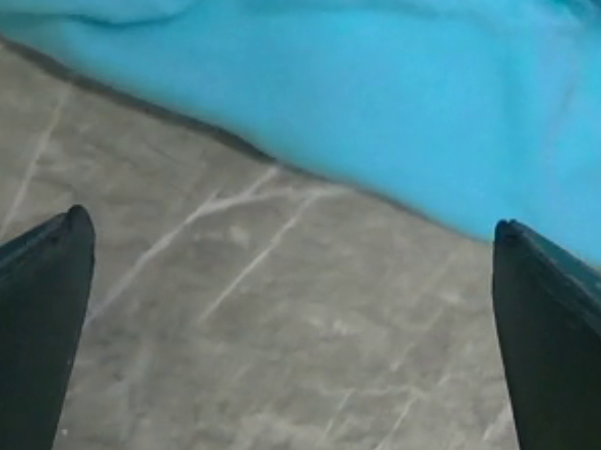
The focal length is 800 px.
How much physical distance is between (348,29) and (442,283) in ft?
0.378

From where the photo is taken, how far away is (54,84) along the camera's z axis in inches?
8.90

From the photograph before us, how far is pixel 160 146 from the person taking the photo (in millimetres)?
248

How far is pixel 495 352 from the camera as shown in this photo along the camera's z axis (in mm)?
358

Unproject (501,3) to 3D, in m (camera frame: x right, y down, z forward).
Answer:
(0.081, -0.089, 0.311)

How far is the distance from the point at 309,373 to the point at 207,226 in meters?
0.073

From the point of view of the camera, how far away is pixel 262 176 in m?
0.272

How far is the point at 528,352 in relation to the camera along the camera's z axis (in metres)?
0.126

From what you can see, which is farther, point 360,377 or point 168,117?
point 360,377

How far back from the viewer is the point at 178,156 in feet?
0.829

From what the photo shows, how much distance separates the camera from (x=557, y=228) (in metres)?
0.362

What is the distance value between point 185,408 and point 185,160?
83 millimetres

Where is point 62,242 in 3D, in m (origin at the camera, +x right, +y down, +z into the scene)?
(-0.039, 0.003, 0.134)

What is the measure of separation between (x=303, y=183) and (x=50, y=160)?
0.090 m

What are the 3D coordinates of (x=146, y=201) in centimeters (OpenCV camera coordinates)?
(-4.8, -0.8, 25.0)

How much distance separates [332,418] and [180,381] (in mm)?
69

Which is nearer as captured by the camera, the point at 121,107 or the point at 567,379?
the point at 567,379

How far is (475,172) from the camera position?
323mm

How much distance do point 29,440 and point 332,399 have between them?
0.196m

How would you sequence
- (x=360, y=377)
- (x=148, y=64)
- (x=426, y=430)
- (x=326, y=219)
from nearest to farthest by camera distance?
(x=148, y=64) < (x=326, y=219) < (x=360, y=377) < (x=426, y=430)

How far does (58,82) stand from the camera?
0.744 ft

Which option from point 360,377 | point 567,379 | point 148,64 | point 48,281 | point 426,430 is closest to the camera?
point 567,379

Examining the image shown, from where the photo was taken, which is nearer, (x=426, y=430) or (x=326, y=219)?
(x=326, y=219)
